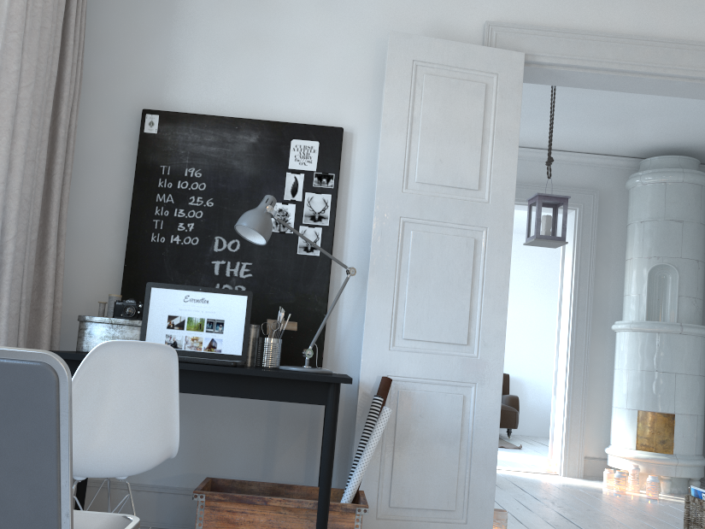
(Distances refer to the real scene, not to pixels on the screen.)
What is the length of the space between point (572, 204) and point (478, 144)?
344 cm

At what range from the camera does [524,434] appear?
34.3 feet

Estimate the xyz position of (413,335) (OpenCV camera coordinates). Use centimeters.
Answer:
(27, 32, 340)

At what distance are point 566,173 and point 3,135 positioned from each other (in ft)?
16.9

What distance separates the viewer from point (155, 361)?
88.6 inches

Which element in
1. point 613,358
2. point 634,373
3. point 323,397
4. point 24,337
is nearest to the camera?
point 323,397

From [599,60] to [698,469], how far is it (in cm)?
376

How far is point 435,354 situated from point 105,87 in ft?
6.58

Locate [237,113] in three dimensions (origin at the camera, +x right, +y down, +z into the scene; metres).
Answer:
(-0.55, -0.72, 3.64)

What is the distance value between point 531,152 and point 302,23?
3533 mm

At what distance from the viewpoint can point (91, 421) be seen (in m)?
2.17

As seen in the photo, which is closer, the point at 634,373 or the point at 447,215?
the point at 447,215

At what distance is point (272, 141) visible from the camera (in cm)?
357

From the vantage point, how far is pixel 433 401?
11.1ft

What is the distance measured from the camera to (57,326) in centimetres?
333

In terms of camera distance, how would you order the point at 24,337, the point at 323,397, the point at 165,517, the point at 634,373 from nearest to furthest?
the point at 323,397 → the point at 24,337 → the point at 165,517 → the point at 634,373

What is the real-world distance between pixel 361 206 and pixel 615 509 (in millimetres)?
2891

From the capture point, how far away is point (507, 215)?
355cm

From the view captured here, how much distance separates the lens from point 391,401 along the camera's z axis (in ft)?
11.0

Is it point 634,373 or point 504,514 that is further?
point 634,373

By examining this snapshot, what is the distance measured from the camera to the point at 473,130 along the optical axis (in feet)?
11.7

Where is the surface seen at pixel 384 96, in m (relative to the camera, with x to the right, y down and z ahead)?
(0.14, -0.77, 3.49)

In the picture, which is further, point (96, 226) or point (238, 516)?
point (96, 226)
